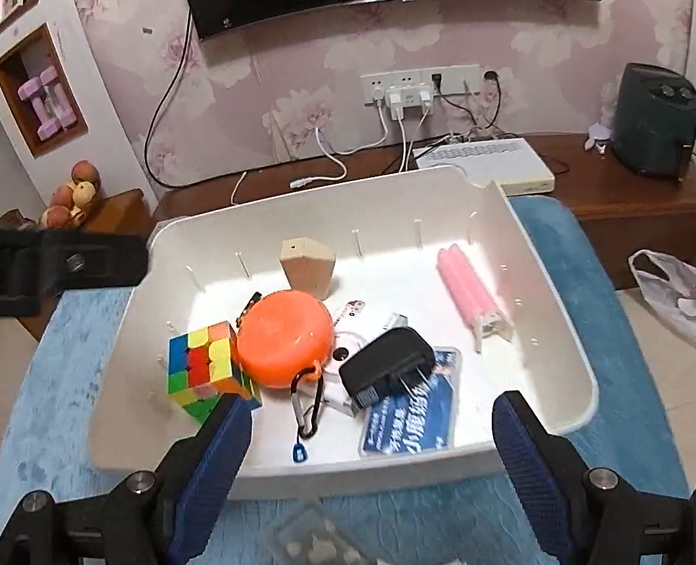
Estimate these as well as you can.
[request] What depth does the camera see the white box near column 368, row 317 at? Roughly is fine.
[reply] 32 centimetres
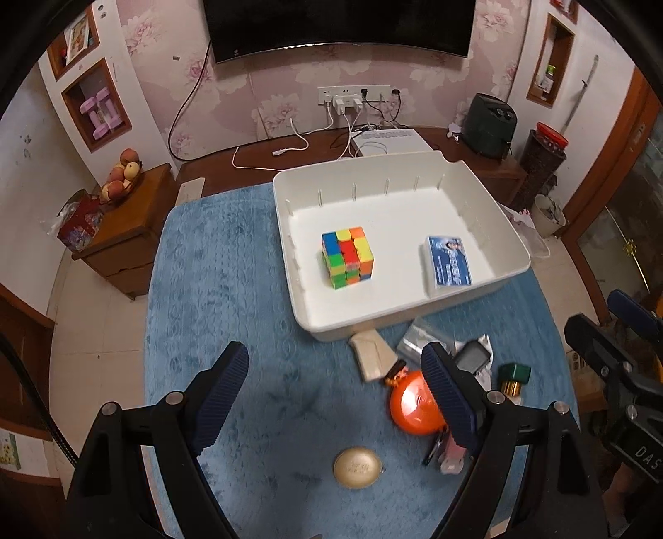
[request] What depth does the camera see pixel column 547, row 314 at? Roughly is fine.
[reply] 31 centimetres
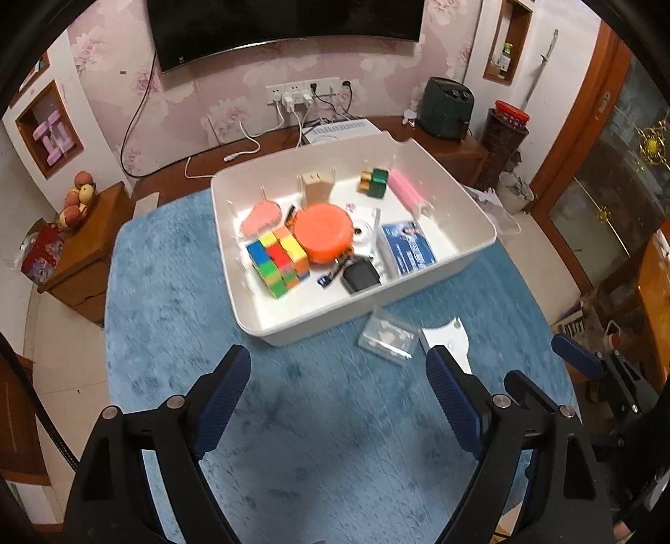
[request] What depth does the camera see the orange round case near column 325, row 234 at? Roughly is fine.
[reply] 30 centimetres
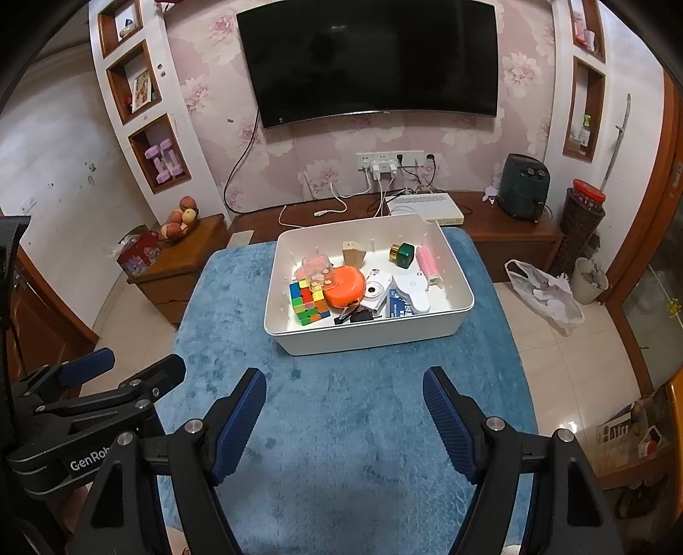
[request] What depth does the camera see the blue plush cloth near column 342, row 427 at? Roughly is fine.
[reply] 35 centimetres
